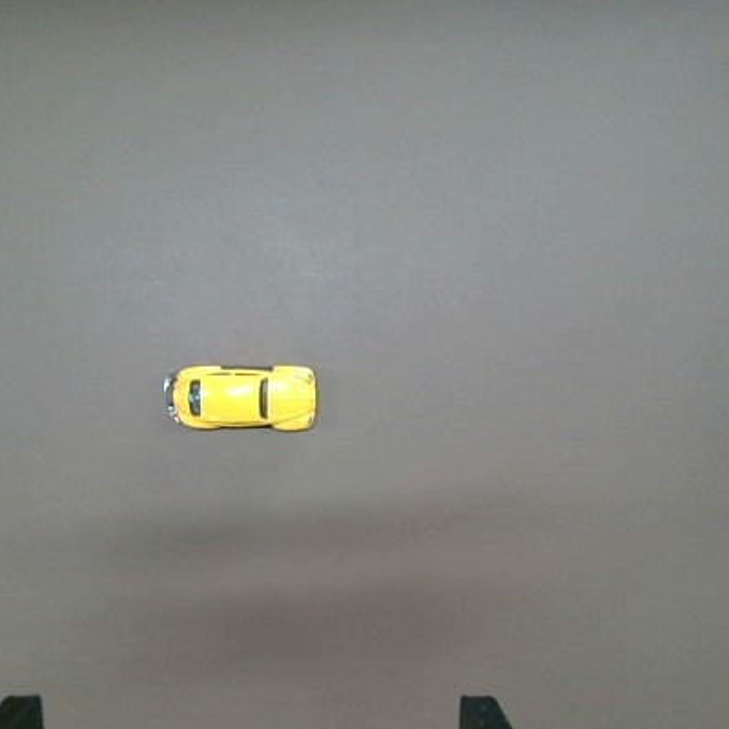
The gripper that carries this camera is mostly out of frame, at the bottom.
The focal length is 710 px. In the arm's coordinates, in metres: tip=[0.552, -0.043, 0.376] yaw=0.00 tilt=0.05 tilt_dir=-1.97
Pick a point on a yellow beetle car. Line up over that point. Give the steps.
Yellow beetle car: pixel (210, 398)
Spot straight below the gripper: (296, 456)
Offset right in the picture: about -0.060 m
Offset up in the picture: about 0.049 m
Picture right, in the arm's axes = (cos(yaw), sin(yaw)) = (cos(0.00), sin(0.00)) = (1.000, 0.000)
Picture up, in the arm's axes = (-sin(yaw), cos(yaw)) = (0.000, 1.000)
Move = offset right * picture right + offset up * picture up = -0.060 * (1.000, 0.000) + 0.049 * (0.000, 1.000) = (-0.060, 0.049) m
New position = tip + move = (0.552, -0.043) + (-0.060, 0.049) = (0.492, 0.006) m
Distance to move = sqrt((-0.060)^2 + 0.049^2) = 0.077 m
Already lined up (within 0.02 m)? 0.077 >= 0.02, so no
